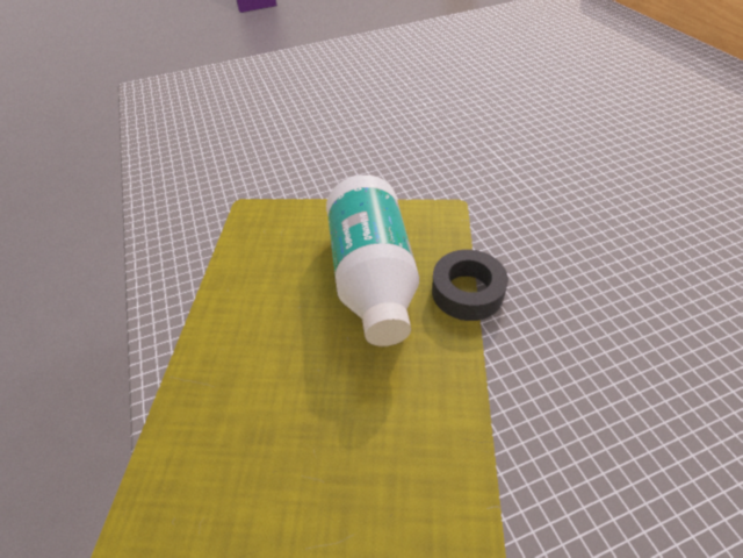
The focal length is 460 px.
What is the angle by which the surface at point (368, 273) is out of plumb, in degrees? 54
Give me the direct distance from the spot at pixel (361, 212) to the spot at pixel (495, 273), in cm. 11
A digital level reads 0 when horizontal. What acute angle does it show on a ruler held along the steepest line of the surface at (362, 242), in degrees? 14
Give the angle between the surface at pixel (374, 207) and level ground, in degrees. 13
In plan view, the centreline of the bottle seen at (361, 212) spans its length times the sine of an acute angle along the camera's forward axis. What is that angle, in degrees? 82
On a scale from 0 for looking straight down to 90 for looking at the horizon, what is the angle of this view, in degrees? 41
